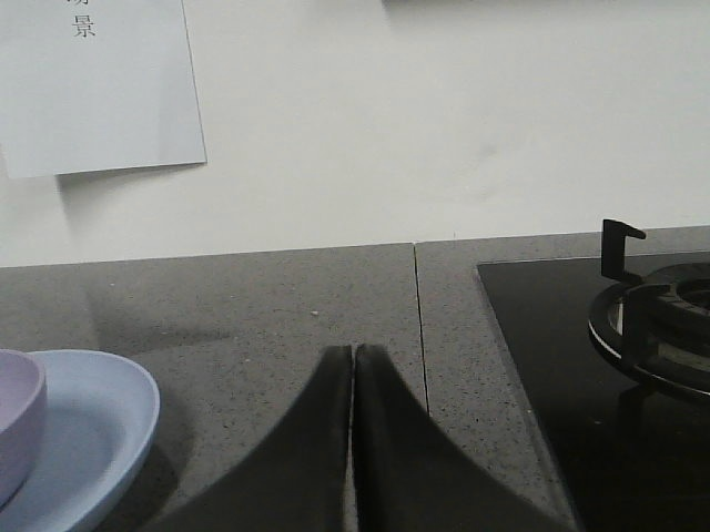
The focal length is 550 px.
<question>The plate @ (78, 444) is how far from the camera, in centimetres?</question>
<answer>31.2 centimetres</answer>
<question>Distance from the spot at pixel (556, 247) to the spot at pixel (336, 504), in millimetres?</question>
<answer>559 millimetres</answer>
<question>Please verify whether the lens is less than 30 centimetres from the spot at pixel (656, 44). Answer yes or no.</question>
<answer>no</answer>
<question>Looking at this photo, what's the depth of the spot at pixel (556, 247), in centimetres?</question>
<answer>57.9 centimetres</answer>
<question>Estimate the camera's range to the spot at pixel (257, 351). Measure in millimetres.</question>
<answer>415 millimetres</answer>
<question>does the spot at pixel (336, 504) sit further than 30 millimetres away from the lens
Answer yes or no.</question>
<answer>yes</answer>
